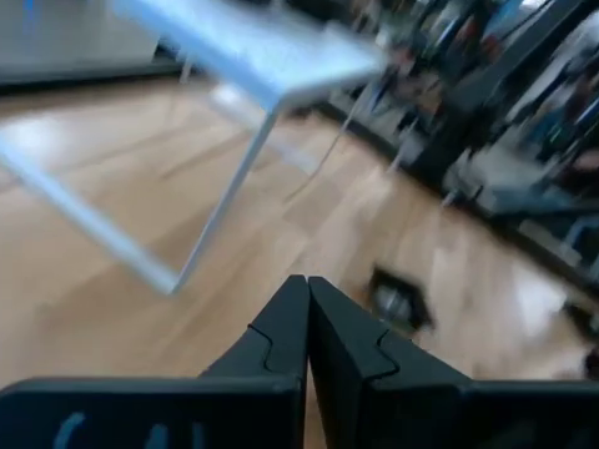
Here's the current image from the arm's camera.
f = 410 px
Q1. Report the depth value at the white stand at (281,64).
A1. ~217 mm

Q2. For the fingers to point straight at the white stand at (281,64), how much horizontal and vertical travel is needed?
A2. 7 mm left; 64 mm up

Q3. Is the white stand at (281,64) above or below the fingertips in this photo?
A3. above

